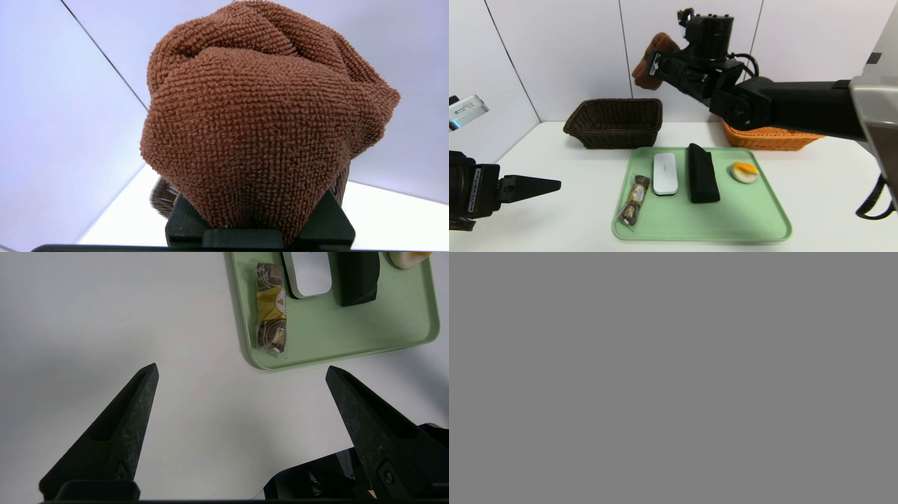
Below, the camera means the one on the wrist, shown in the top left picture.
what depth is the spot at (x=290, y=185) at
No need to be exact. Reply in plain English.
From the lens, the spot at (x=290, y=185) is about 6 cm away.

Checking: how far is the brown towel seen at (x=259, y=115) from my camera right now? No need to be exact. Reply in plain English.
From the lens, the brown towel seen at (x=259, y=115) is about 6 cm away.

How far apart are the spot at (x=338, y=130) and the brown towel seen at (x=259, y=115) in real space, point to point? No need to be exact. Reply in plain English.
Going straight from the spot at (x=338, y=130) to the brown towel seen at (x=259, y=115) covers 2 cm.

